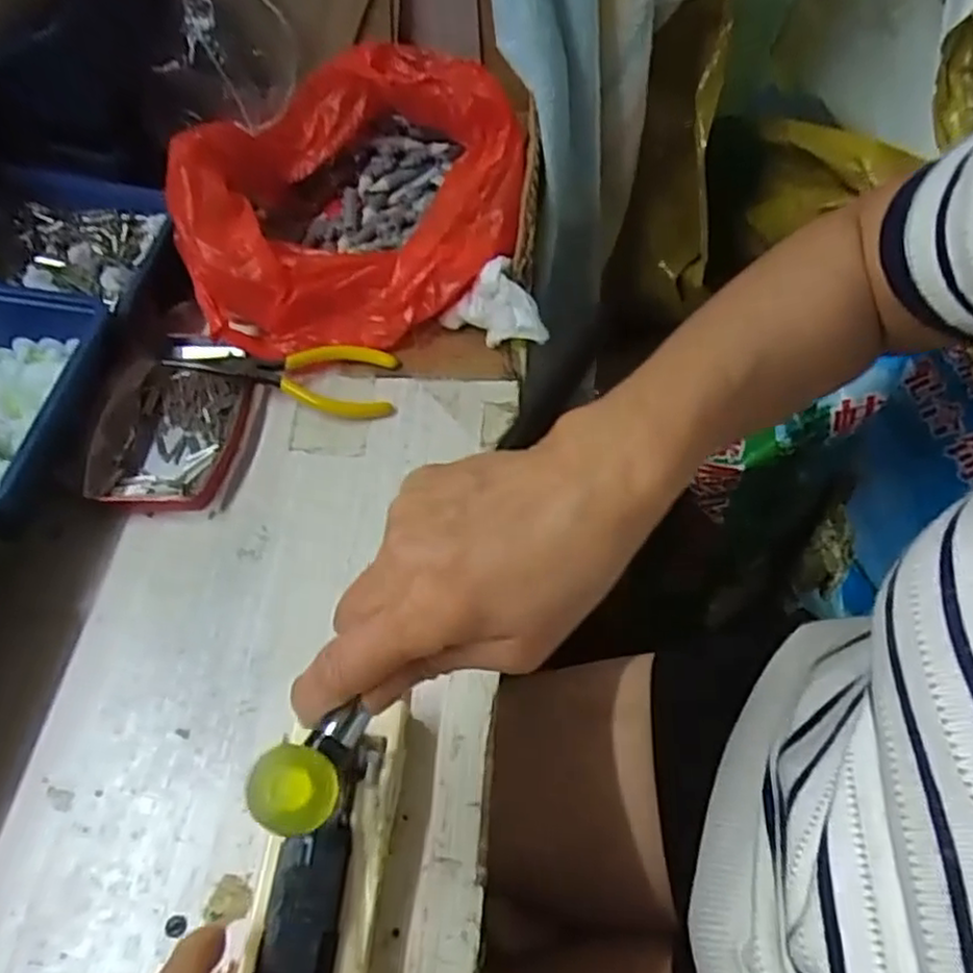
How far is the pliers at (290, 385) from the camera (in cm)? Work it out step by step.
Edges: (161, 360), (398, 367)
Actual size across the view ~ 14.2 cm
Size in the image = sqrt((398 - 161)**2 + (367 - 360)**2) = 237 px
Focal length ~ 730 px
Distance from the camera = focal length * actual size / size in the image = 730 * 14.2 / 237 = 43.7 cm
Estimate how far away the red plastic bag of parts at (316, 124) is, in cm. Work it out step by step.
Edges: (166, 201), (520, 201)
Actual size across the view ~ 22.9 cm
Size in the image = 520 - 166 = 354 px
Distance from the camera = focal length * actual size / size in the image = 730 * 22.9 / 354 = 47.2 cm
